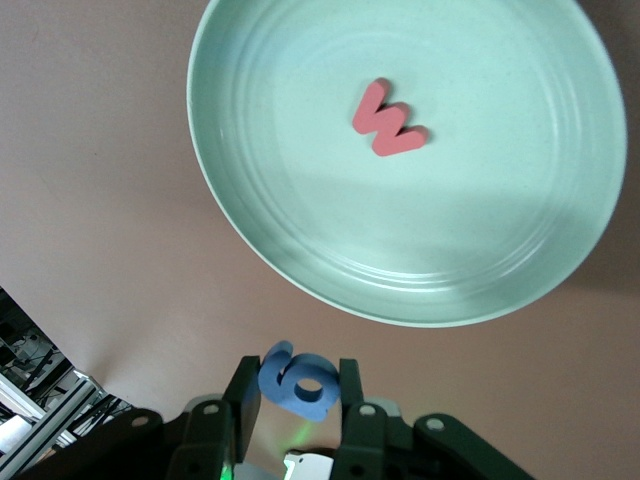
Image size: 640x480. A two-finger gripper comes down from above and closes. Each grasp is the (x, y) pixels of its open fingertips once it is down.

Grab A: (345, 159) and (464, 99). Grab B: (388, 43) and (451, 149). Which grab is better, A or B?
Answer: A

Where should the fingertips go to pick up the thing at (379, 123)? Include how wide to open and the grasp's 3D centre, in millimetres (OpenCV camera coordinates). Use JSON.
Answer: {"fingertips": [[355, 147], [425, 88]], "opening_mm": 46, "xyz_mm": [30, -58, 182]}

